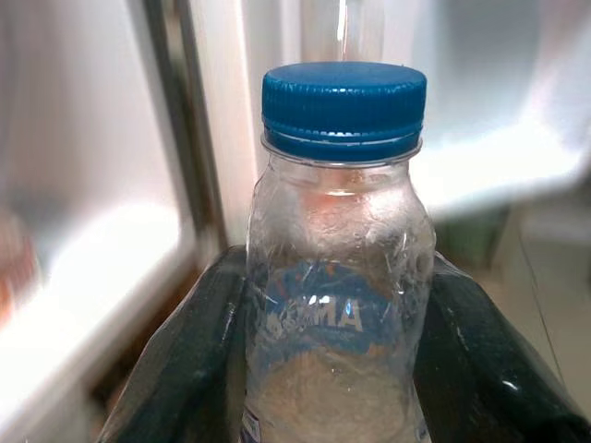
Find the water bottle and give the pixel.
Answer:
[339,278]

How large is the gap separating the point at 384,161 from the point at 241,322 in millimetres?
39

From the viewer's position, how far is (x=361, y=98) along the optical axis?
5.7 centimetres

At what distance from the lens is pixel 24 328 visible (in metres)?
0.250

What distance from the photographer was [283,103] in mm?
61

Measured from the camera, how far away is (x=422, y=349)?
7.5cm

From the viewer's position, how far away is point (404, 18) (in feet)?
0.900

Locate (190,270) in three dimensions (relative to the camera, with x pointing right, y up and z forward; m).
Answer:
(-0.089, -0.041, 0.312)

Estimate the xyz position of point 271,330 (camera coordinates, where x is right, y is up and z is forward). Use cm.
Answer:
(-0.5, -2.1, 7.3)

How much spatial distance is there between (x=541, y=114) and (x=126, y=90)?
389 mm

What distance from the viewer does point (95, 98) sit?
28.4 cm

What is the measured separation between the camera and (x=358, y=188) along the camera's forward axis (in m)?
0.066

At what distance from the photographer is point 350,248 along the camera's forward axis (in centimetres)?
6.8

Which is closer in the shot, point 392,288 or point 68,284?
point 392,288

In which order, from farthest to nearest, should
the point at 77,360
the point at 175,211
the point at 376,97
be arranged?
the point at 175,211, the point at 77,360, the point at 376,97

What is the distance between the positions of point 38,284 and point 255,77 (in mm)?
211

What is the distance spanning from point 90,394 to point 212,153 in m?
0.183

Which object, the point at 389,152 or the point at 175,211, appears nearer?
the point at 389,152
